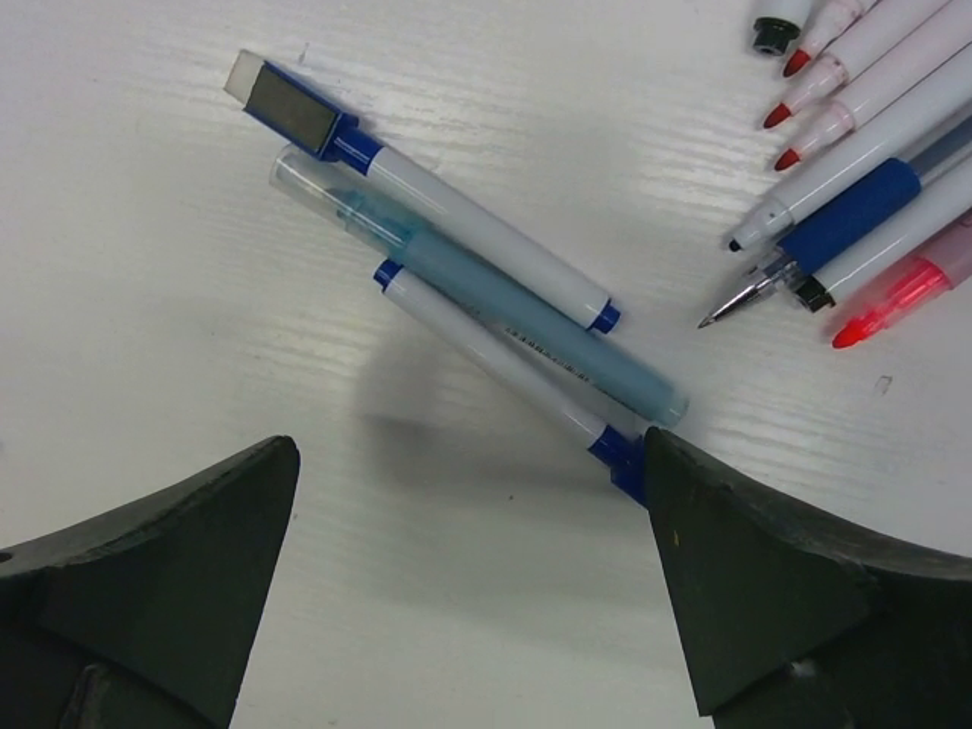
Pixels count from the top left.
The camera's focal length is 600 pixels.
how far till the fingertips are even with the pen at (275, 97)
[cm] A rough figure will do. 6 cm in the pointing direction.
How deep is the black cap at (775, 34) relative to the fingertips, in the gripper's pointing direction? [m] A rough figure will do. Something like 0.06 m.
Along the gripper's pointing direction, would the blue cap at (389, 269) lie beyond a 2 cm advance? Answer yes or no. Yes
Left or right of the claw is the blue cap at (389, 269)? From what I can see, left.
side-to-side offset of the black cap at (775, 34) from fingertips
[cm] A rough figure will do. Close to 7 cm right.
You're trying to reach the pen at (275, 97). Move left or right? Left, as far as I can tell.
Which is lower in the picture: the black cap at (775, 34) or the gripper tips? The gripper tips are lower in the picture.
